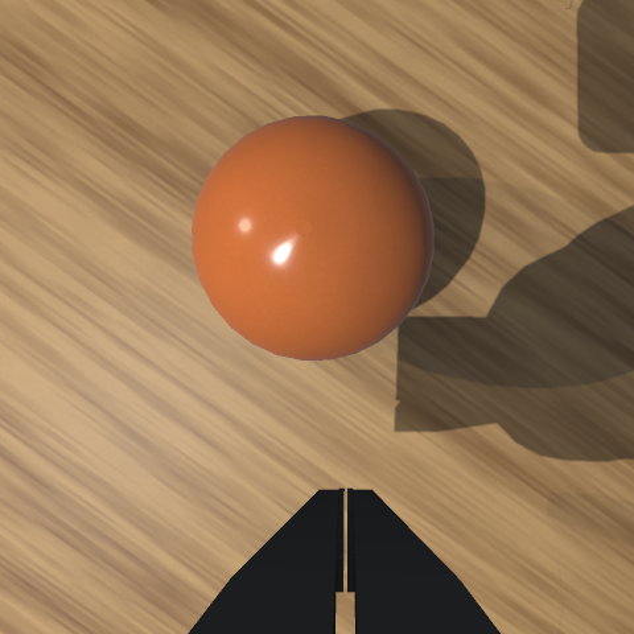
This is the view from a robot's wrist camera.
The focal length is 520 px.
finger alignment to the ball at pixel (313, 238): Left by 7mm, up by 69mm
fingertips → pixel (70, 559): 117mm
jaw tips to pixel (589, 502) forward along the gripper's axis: 44mm
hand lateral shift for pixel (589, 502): Right by 86mm
